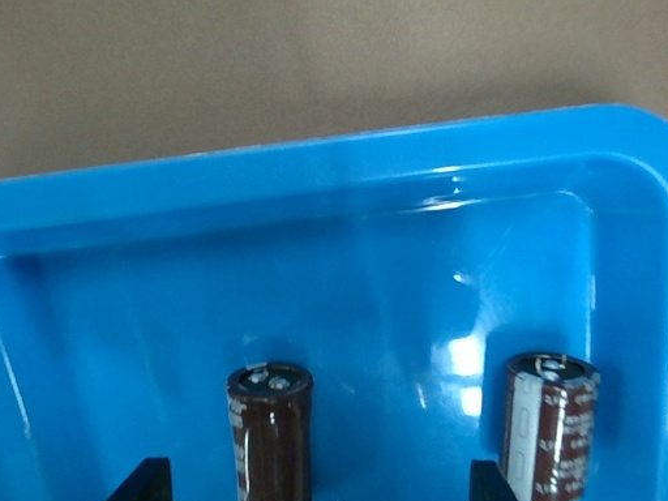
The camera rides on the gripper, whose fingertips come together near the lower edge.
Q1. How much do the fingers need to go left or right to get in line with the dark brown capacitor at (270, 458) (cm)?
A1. 1.5 centimetres to the left

